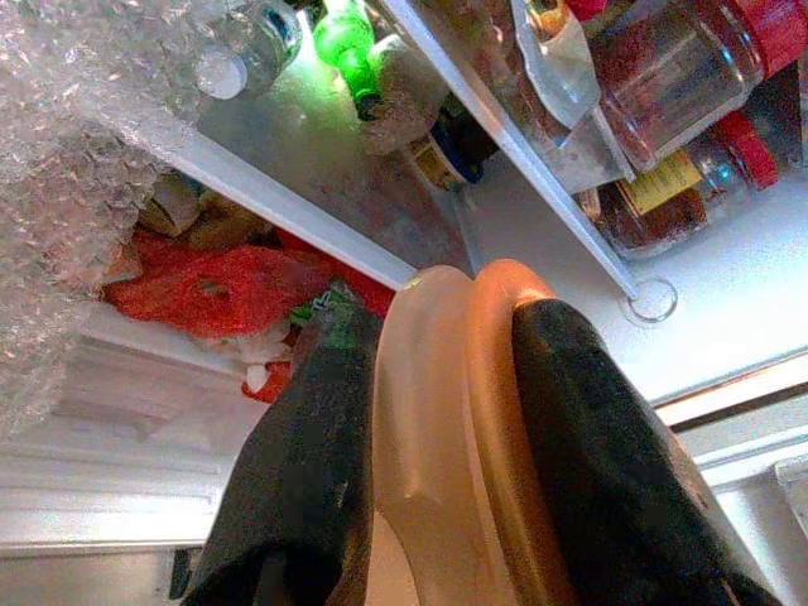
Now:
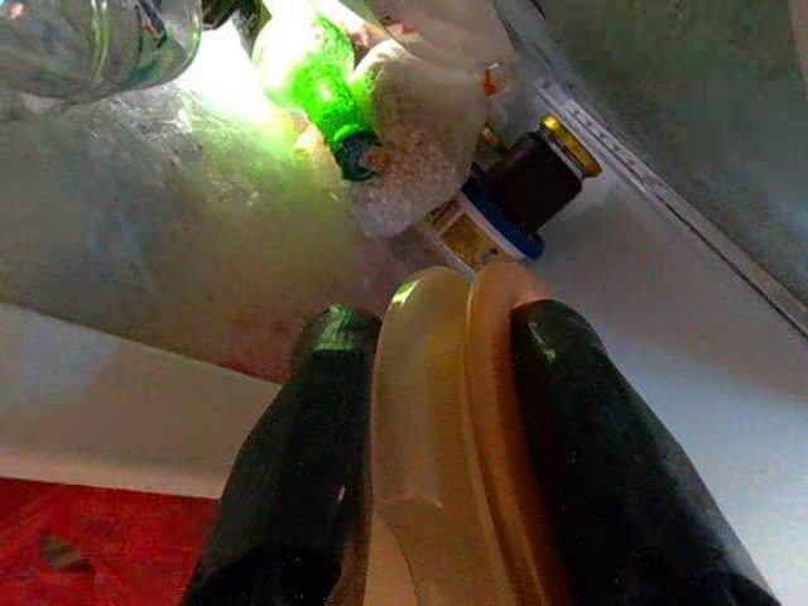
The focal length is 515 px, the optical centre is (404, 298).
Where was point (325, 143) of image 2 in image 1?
[350, 94]
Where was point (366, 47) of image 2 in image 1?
[381, 33]
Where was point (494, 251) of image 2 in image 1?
[446, 174]
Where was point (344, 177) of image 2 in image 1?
[358, 117]
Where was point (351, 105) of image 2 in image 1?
[365, 75]
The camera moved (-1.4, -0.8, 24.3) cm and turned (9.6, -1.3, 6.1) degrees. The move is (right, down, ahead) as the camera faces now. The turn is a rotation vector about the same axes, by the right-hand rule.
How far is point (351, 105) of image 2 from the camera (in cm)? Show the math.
In image 1: (365, 75)
Lens distortion: small
With the camera's turn undone = (365, 75) rotated by (-9.6, 1.3, -6.1) degrees = (361, 176)
Parallax in y = 176 − 105 = 71 px
Pixels from centre = 176 − 298 = -122 px
Depth = (focal length × move down − pixels from centre × move ahead) / parallax = (515 × (-0.8) − (-122) × 24.3) / 71 = (-412 − (-2964.6)) / 71 = 2552.6 / 71 = 36.0 cm
